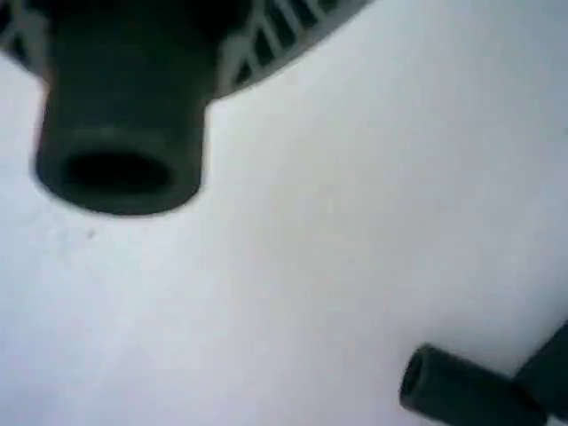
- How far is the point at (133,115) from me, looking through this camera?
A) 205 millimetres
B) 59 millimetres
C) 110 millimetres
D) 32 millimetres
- B)
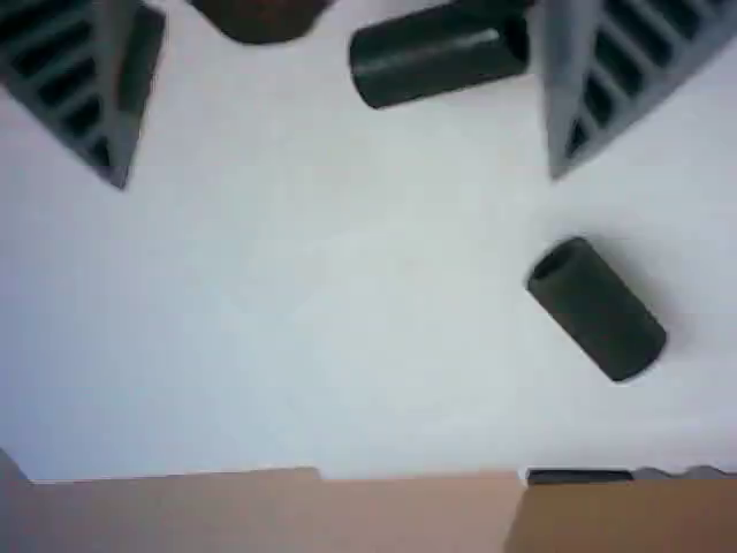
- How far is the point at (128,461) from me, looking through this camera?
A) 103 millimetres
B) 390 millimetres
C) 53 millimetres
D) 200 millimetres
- D)
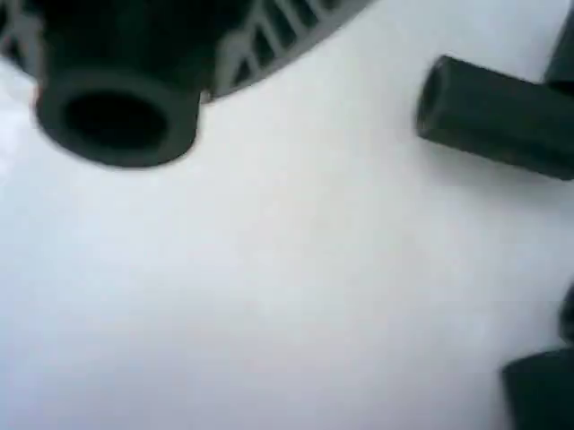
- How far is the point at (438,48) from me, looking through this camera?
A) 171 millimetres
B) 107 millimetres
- A)
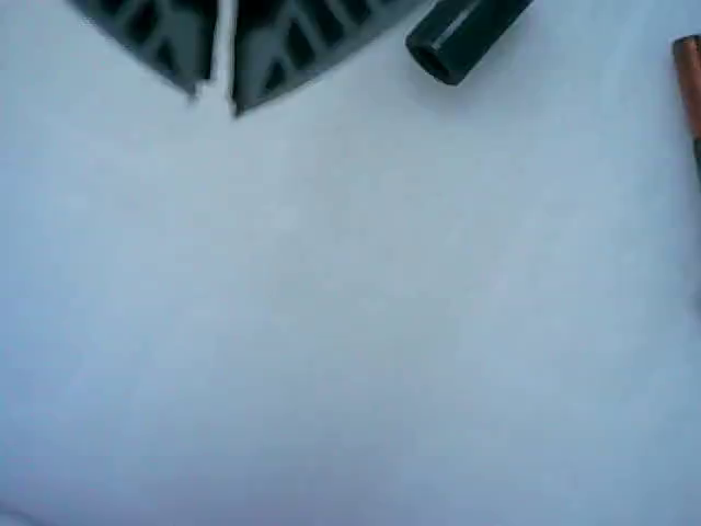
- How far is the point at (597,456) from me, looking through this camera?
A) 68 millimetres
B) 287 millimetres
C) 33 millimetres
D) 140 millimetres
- B)
